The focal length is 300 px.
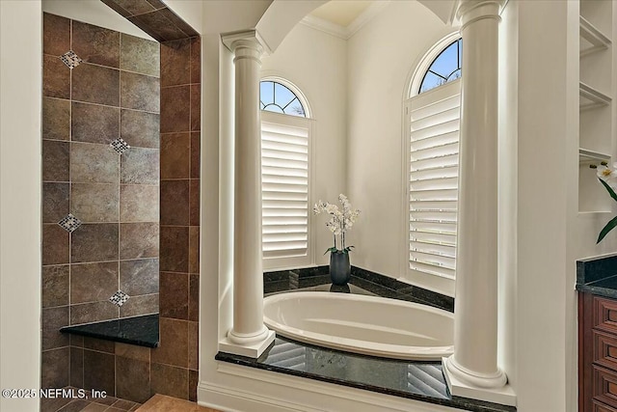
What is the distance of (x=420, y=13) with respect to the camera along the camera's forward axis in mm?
2322

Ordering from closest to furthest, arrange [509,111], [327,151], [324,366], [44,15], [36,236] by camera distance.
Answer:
1. [36,236]
2. [509,111]
3. [324,366]
4. [44,15]
5. [327,151]

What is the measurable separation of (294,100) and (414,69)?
115 centimetres

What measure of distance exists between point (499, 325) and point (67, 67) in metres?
3.00

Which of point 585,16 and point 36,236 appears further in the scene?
point 585,16

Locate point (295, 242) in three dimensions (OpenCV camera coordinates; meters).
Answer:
(-0.13, 0.35, 2.94)

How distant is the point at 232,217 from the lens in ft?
5.82

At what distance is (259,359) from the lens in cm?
162

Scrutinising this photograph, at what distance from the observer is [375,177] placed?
108 inches

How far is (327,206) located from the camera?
9.29ft

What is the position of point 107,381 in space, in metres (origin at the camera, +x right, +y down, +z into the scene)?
(-1.26, 1.10, 1.92)

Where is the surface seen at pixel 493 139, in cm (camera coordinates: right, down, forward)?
(79, -28, 130)

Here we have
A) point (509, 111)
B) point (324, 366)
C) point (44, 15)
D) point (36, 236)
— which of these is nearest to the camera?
point (36, 236)

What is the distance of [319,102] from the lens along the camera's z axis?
120 inches

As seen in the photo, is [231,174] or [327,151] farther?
[327,151]

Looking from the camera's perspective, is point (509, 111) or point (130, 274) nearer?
point (509, 111)

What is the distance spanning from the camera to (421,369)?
151cm

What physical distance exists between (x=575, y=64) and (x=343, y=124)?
2125 mm

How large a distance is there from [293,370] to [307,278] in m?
1.42

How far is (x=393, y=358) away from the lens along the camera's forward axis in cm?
159

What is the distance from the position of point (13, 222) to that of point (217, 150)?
57.1 inches

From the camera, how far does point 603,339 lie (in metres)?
1.15

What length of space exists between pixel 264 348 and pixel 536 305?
132 centimetres
